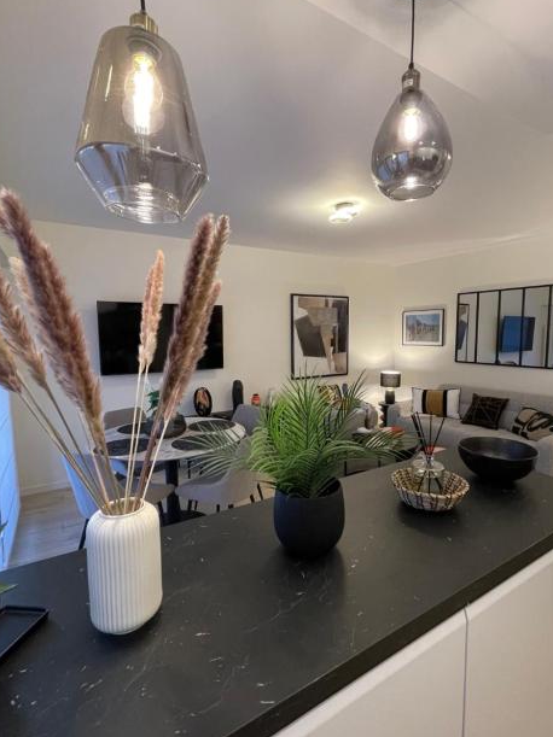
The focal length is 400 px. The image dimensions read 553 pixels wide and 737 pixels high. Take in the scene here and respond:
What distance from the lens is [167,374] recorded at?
2.20 ft

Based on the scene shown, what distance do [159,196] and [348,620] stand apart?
40.5 inches

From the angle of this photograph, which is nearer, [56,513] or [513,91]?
[513,91]

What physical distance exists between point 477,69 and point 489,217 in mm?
2301

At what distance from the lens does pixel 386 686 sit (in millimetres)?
682

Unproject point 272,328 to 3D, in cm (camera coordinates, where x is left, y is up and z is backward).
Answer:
(3, 48, -481)

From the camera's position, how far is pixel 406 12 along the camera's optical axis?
3.81ft

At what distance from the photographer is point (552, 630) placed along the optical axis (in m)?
1.03

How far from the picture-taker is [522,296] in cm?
412

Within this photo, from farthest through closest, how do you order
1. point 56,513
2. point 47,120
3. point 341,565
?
point 56,513 > point 47,120 > point 341,565

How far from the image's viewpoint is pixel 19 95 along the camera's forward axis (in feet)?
5.74

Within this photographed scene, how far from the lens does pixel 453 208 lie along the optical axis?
310 centimetres

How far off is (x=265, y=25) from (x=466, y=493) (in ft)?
5.41

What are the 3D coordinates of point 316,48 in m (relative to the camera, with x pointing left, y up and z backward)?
(-0.15, 1.13, -1.40)

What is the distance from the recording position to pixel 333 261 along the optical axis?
526 centimetres

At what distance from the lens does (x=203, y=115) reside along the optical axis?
187cm

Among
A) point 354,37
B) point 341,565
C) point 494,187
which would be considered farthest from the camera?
point 494,187

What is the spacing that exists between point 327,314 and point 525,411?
99.6 inches

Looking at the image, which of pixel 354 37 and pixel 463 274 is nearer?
pixel 354 37

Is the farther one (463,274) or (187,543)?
(463,274)

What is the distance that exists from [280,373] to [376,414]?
5.88ft

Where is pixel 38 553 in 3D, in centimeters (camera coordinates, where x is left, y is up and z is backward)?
(162, -127, -280)

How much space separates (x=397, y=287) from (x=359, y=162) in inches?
144
